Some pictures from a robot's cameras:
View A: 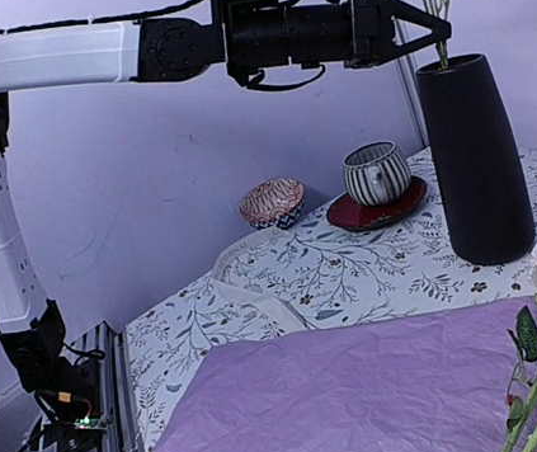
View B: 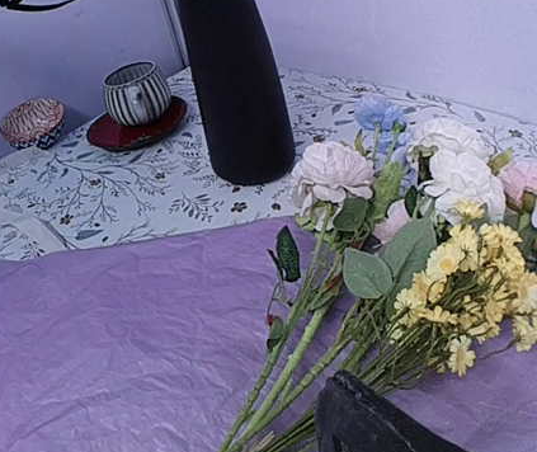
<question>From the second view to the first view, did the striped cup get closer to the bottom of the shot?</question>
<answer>Yes.</answer>
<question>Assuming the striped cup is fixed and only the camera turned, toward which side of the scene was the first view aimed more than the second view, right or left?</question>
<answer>Left.</answer>
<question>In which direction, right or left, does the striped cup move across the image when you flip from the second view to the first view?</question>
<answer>Right.</answer>
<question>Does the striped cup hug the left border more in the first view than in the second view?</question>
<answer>No.</answer>
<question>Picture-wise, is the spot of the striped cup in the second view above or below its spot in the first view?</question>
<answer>Above.</answer>
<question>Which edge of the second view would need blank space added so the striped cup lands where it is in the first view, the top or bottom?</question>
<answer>Top.</answer>
